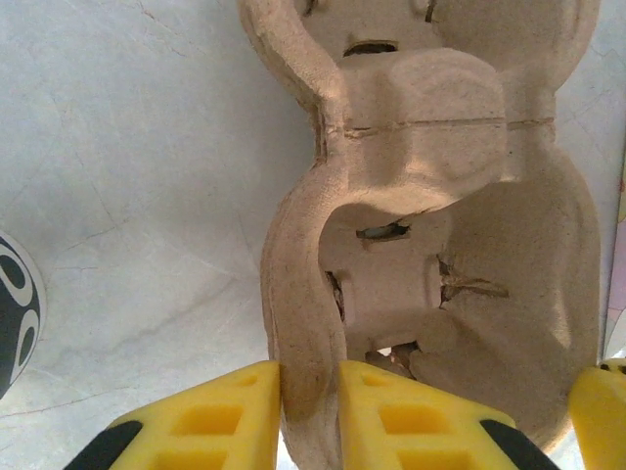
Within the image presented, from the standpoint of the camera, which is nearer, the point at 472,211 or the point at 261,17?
the point at 261,17

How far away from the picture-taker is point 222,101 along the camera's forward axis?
0.441 feet

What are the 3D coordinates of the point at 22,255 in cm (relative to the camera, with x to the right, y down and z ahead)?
(-9.0, 0.6, 12.1)

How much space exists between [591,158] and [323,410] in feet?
0.578

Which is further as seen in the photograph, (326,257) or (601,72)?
(601,72)

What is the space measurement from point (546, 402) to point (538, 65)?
105 millimetres

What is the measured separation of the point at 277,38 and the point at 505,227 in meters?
0.098

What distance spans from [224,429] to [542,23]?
0.461 ft

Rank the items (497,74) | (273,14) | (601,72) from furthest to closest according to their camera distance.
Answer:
(601,72)
(497,74)
(273,14)

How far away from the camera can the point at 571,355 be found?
120mm

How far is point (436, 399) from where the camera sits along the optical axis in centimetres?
7.1

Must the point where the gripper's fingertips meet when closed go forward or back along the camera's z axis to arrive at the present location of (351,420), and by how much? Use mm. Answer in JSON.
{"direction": "back", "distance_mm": 22}

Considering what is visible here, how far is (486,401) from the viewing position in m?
0.127

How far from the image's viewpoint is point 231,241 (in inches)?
5.49

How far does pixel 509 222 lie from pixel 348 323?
0.216 feet

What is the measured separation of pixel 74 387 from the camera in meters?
0.130

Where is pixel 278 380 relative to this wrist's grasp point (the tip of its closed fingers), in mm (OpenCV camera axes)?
(-7, -4, -9)

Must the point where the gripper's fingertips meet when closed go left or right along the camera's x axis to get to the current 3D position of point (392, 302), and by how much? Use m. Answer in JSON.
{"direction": "right", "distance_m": 0.031}

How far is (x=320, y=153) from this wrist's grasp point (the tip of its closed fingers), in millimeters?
57

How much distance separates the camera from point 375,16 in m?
0.138

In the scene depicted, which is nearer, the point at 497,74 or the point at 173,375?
the point at 497,74

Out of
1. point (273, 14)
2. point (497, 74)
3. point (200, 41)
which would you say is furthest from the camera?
point (200, 41)

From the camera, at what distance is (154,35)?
0.417 ft

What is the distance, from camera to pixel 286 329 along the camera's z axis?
0.304ft

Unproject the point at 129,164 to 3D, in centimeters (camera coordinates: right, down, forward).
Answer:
(-6.0, -2.4, 12.8)

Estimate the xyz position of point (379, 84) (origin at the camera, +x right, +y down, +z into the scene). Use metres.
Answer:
(0.018, -0.038, 0.096)

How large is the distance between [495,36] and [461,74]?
4.3cm
